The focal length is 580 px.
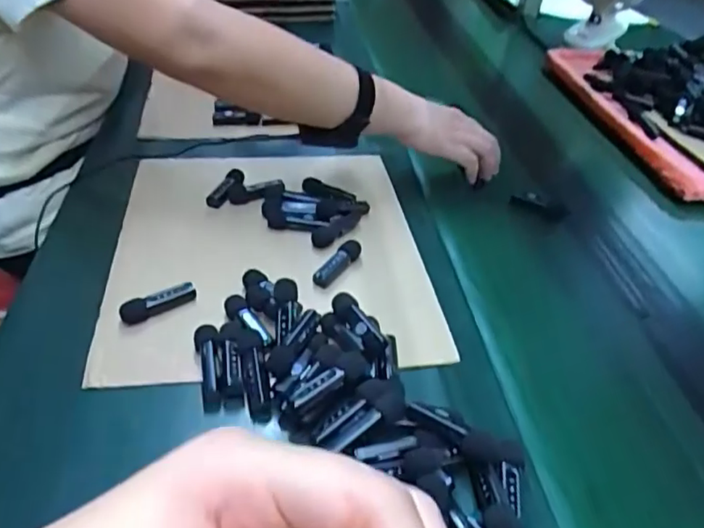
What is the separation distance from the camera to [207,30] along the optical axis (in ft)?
1.710

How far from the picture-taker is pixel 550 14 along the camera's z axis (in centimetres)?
137.7

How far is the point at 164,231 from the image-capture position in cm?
62.2

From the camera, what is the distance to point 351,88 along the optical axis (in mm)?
622

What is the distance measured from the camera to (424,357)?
1.576ft

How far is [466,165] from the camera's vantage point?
67.3 cm

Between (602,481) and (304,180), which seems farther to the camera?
(304,180)

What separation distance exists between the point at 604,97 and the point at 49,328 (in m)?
0.921

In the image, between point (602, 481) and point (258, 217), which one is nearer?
point (602, 481)

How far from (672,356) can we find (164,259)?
535 mm

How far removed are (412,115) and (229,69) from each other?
0.209 meters

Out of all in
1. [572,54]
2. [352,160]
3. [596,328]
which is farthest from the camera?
[572,54]

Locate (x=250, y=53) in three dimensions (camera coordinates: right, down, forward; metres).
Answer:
(-0.101, -0.208, 0.570)

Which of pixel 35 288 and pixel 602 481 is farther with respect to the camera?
pixel 35 288

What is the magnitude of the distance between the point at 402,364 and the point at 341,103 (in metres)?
0.305

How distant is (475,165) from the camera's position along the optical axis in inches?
26.51

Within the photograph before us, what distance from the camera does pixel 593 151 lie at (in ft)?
4.050

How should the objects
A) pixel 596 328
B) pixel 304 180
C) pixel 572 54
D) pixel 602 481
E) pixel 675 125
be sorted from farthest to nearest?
pixel 572 54 > pixel 675 125 > pixel 304 180 > pixel 596 328 > pixel 602 481

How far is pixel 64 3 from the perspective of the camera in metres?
0.544

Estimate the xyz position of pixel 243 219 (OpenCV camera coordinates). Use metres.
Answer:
(-0.118, -0.048, 0.621)

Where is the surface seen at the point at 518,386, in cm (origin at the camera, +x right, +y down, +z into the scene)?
(15.4, 11.4, 53.9)

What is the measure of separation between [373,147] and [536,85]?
24.44 inches

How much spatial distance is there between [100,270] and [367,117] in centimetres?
34.3
